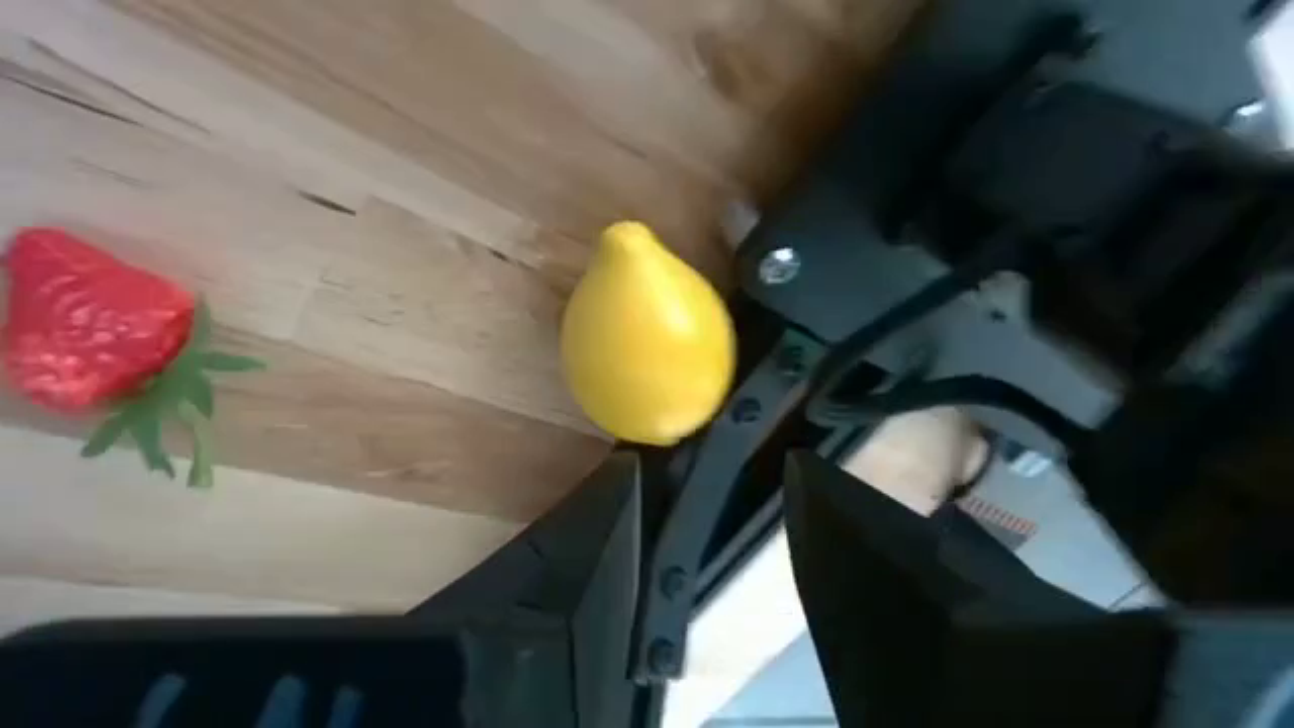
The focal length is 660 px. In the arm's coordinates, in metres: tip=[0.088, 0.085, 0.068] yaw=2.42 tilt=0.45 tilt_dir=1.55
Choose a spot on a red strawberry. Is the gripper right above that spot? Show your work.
Red strawberry: pixel (91, 326)
Going straight down, the gripper lands at: (631, 295)
Error right in the picture ≈ -0.111 m
Error up in the picture ≈ 0.006 m (as if seen from straight overhead; perspective puts the point's pixel below the landing spot)
Picture right, in the arm's axes = (cos(yaw), sin(yaw)) = (cos(2.42), sin(2.42)) = (-0.751, 0.661)
Picture up, in the arm's axes = (-sin(yaw), cos(yaw)) = (-0.661, -0.751)
Move = error right * picture right + error up * picture up = -0.111 * (-0.751, 0.661) + 0.006 * (-0.661, -0.751) = (0.079, -0.078) m
Target = tip + move = (0.088, 0.085) + (0.079, -0.078) = (0.167, 0.007) m
Length of the move = sqrt(0.079^2 + (-0.078)^2) = 0.111 m
Lined up (within 0.02 m)? 0.111 >= 0.02, so no
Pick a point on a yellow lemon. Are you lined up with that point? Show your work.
Yellow lemon: pixel (648, 358)
Going straight down, the gripper lands at: (631, 295)
Error right in the picture ≈ 0.002 m
Error up in the picture ≈ -0.014 m
Picture right, in the arm's axes = (cos(yaw), sin(yaw)) = (cos(2.42), sin(2.42)) = (-0.751, 0.661)
Picture up, in the arm's axes = (-sin(yaw), cos(yaw)) = (-0.661, -0.751)
Move = error right * picture right + error up * picture up = 0.002 * (-0.751, 0.661) + (-0.014) * (-0.661, -0.751) = (0.008, 0.012) m
Target = tip + move = (0.088, 0.085) + (0.008, 0.012) = (0.096, 0.097) m
Length of the move = sqrt(0.008^2 + 0.012^2) = 0.014 m
Lined up (within 0.02 m)? 0.014 < 0.02, so yes
